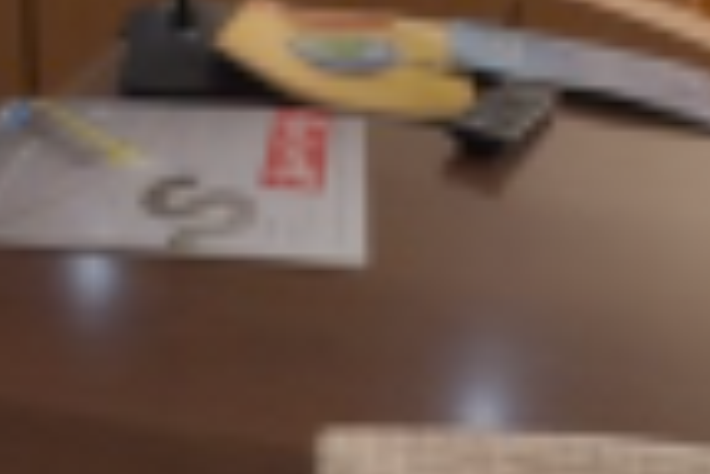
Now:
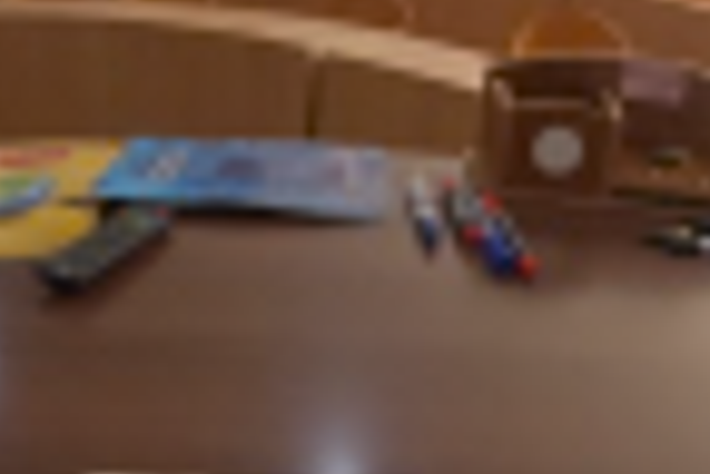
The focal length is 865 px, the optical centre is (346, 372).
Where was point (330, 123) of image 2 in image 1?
hidden
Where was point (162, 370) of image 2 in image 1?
[635, 246]
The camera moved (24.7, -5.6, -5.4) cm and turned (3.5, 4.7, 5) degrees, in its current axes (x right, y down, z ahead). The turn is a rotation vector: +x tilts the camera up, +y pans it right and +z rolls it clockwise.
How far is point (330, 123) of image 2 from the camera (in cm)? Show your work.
In image 1: hidden, so can't triangulate
Depth ~ 208.1 cm
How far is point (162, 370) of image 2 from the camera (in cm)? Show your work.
In image 1: (635, 246)
Lens distortion: too large to triangulate
Depth ~ 56.3 cm
